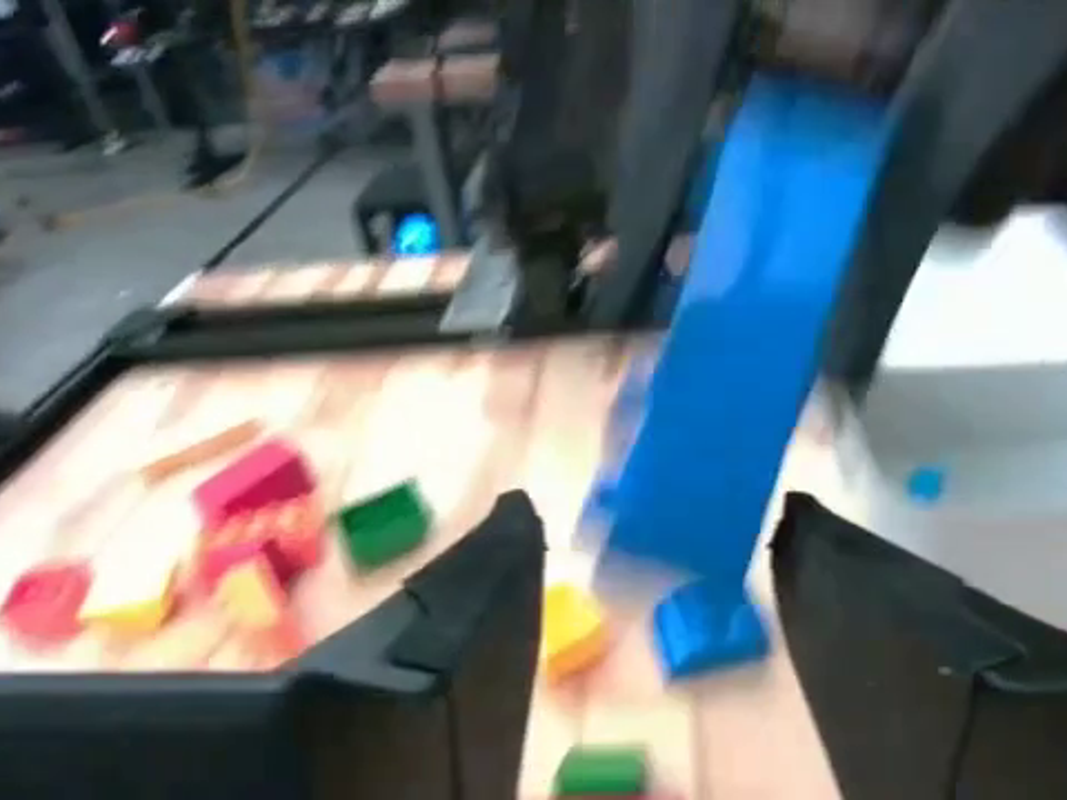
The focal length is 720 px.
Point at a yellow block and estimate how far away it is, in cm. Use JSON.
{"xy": [574, 630], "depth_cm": 31.4}
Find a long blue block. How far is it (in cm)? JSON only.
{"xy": [808, 143], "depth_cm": 9.1}
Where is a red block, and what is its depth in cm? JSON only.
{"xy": [267, 478], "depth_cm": 41.6}
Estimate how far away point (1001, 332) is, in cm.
46.9
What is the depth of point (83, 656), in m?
0.35
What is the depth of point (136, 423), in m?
0.53
